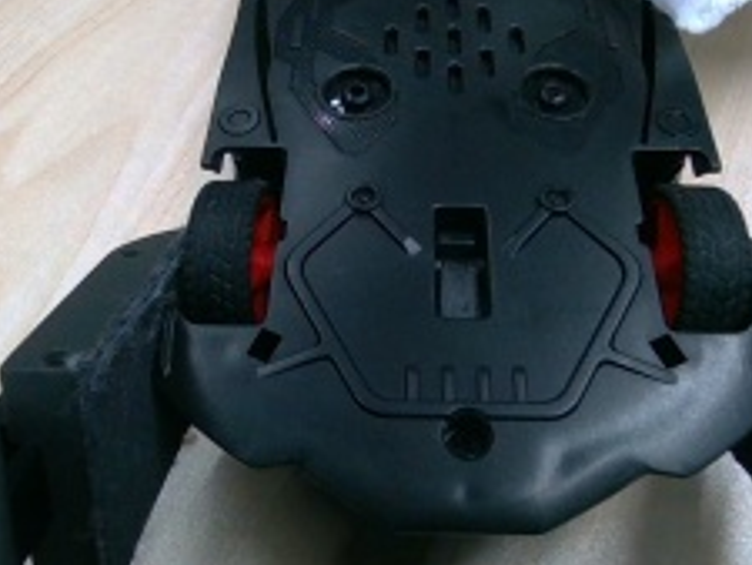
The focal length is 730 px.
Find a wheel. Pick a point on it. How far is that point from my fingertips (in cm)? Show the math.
Where the fingertips would meet: pixel (442, 275), depth: about 11.4 cm
Wheel: pixel (703, 262), depth: about 7.6 cm
Forward = object depth - fingertip depth = 7.6 - 11.4 = -3.8 cm
Right of the fingertips: about 2.4 cm
Down from the fingertips: about -0.4 cm
Total distance = sqrt(forward^2 + right^2 + down^2) = sqrt((-3.8)^2 + 2.4^2 + (-0.4)^2) = 4.5 cm
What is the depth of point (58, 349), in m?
0.064
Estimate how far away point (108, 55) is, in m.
0.160
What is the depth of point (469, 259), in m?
0.080
